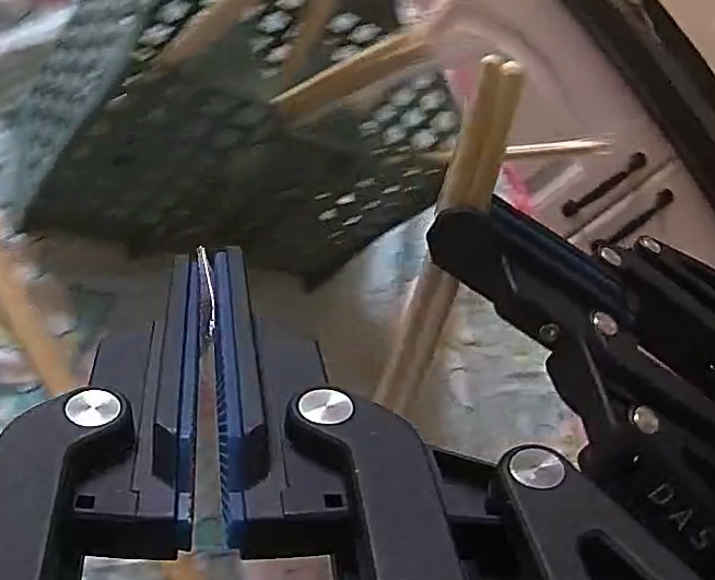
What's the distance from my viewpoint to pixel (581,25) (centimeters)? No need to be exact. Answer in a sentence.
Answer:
The z-distance from the camera to pixel (581,25) is 73 centimeters.
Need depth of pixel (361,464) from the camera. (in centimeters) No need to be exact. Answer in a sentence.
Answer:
Relative to the camera, pixel (361,464) sits at a depth of 8 centimeters.
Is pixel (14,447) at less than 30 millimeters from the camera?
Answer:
No.
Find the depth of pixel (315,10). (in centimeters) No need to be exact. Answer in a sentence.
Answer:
From the lens, pixel (315,10) is about 26 centimeters away.
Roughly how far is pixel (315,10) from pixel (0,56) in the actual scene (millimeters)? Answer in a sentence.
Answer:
The segment joining pixel (315,10) and pixel (0,56) has a length of 150 millimeters.
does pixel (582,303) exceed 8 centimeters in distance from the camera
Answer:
Yes.
